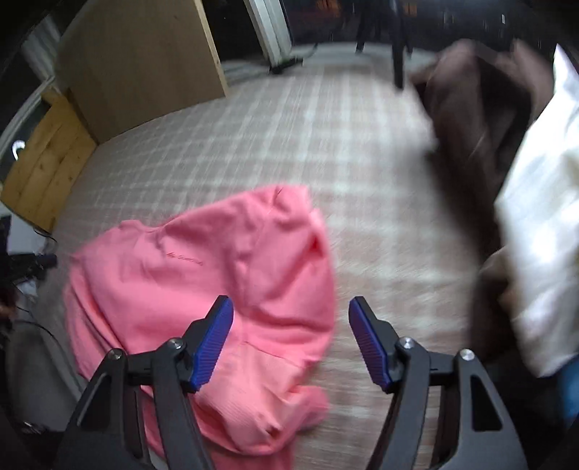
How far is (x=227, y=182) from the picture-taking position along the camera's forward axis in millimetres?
267

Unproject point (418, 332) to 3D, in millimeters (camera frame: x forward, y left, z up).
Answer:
(154, -110, -76)

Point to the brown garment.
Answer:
(481, 119)

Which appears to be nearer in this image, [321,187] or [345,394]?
[345,394]

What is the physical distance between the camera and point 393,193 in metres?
0.211

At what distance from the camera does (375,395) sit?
0.463ft

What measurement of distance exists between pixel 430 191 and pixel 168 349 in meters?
0.255

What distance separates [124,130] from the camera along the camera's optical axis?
1.393 feet

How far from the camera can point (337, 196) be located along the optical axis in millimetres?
225

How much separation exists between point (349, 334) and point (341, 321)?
0.045ft

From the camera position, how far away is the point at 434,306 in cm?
16.0

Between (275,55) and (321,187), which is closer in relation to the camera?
(321,187)

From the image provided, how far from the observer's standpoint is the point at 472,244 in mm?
166

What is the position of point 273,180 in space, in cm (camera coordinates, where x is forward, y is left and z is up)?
(25.2, 1.8, 7.2)

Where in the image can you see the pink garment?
[235,295]

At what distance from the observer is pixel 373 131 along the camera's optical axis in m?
0.247

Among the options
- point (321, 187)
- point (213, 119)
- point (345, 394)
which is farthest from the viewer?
point (213, 119)

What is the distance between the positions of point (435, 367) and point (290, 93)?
15.79 inches

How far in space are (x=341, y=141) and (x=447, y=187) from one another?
0.452ft
